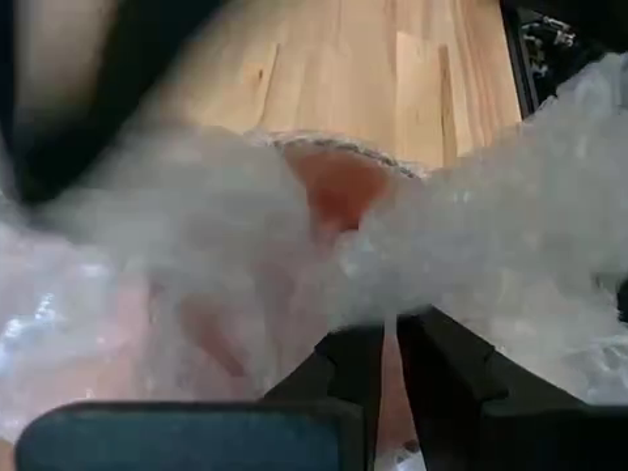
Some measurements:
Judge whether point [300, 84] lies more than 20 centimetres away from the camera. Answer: yes
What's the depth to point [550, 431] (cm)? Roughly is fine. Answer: Around 4 centimetres.
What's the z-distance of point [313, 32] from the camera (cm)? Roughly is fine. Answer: Estimated at 32 centimetres.
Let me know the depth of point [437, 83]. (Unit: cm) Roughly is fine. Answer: Approximately 33 centimetres.
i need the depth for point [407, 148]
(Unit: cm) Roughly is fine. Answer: Approximately 28 centimetres.
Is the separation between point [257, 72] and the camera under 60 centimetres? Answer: yes
